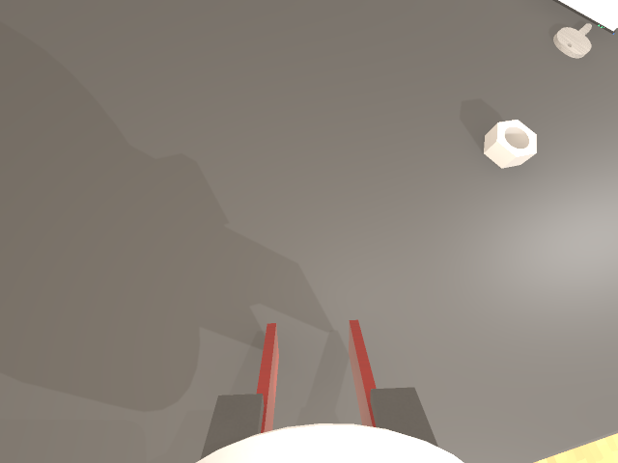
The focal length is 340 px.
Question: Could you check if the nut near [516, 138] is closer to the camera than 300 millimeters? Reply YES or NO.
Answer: YES

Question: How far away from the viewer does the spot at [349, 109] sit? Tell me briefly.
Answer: Roughly 217 millimeters from the viewpoint.

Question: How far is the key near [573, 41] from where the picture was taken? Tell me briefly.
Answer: I'd estimate 266 millimeters.

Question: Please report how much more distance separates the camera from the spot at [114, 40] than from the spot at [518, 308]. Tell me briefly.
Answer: The spot at [114, 40] is farther by 28 millimeters.

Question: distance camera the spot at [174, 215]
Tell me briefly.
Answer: 176 millimeters.

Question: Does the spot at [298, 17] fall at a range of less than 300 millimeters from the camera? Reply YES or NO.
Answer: YES

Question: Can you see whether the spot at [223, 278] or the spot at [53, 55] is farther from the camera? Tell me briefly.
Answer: The spot at [53, 55] is farther.

